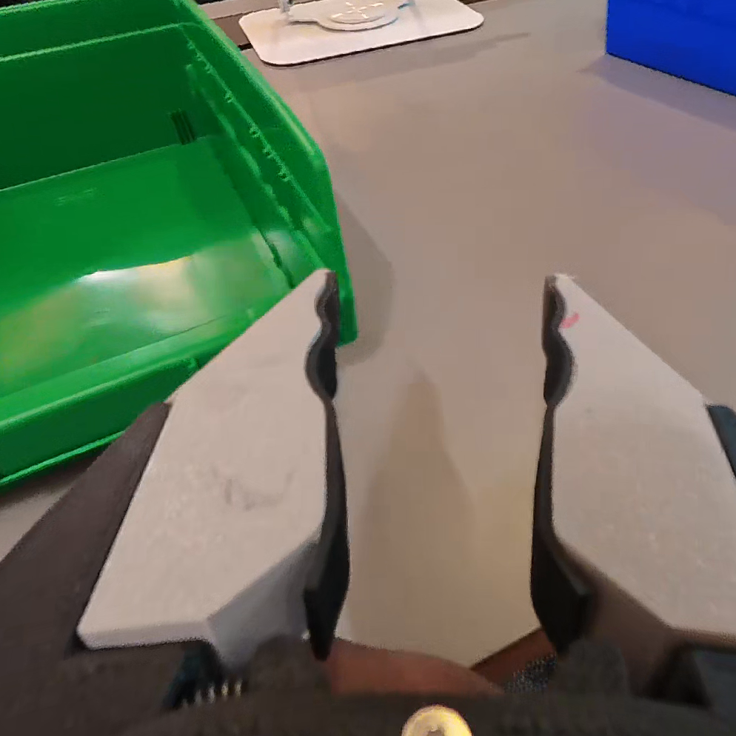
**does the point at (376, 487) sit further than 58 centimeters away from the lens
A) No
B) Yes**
A

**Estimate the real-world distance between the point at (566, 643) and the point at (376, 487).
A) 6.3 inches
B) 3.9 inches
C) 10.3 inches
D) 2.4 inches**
A

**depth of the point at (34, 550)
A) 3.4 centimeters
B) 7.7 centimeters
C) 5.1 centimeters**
B

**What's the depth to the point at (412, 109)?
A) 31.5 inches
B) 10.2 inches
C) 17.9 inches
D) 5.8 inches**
C

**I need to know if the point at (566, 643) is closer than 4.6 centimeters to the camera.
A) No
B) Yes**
A

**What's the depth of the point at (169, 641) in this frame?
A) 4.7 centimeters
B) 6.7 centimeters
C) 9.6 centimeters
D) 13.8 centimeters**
B

